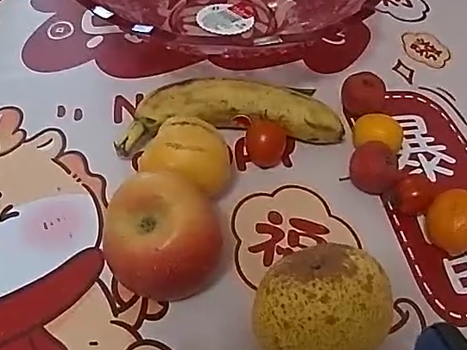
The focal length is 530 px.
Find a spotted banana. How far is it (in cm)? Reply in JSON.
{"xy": [235, 108], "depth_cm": 36.6}
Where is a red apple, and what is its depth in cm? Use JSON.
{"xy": [163, 234], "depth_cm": 26.9}
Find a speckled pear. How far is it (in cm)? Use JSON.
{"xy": [321, 310], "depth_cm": 23.3}
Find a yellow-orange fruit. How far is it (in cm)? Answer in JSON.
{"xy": [187, 155], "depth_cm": 30.9}
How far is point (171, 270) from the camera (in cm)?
27.0
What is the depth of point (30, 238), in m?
0.327
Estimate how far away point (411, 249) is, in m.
0.319
